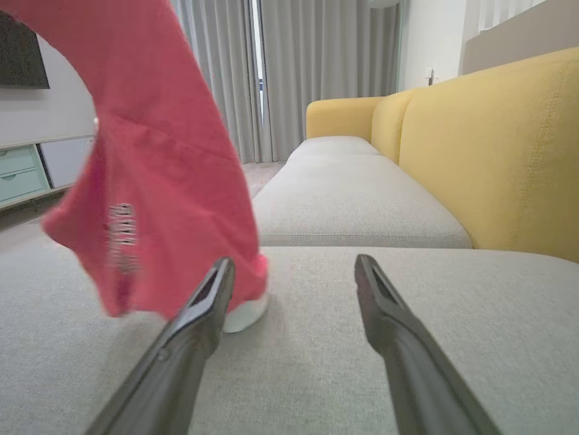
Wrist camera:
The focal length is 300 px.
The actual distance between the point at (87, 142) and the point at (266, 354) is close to 2.74 m.
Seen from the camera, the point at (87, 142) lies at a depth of 2.37 m.
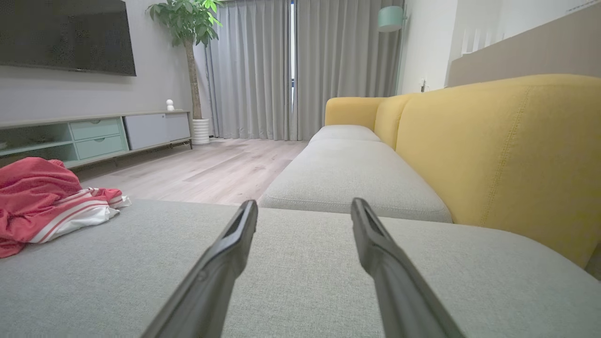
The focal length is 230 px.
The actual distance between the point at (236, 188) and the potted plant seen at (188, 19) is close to 2.45 m.
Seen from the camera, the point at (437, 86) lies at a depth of 1.72 m.
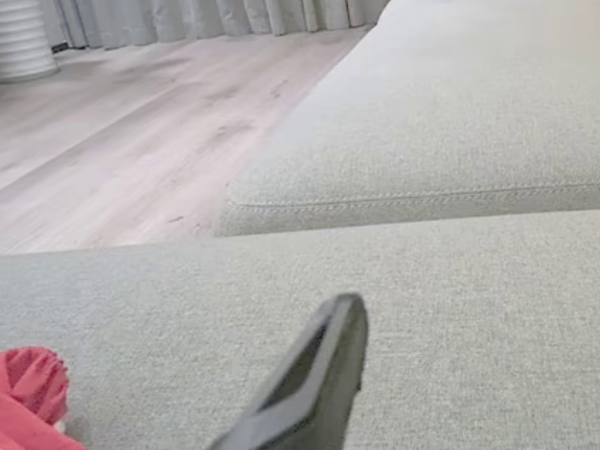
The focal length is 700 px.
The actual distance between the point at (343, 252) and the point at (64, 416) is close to 0.17 m.
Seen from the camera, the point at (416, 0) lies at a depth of 1.75 m.
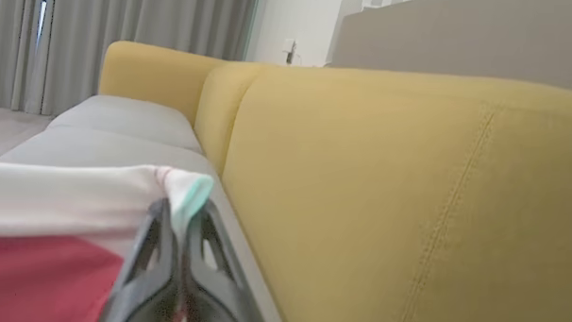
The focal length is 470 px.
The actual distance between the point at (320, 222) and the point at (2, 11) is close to 3.35 m.
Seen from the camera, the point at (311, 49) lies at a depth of 1.93 m.
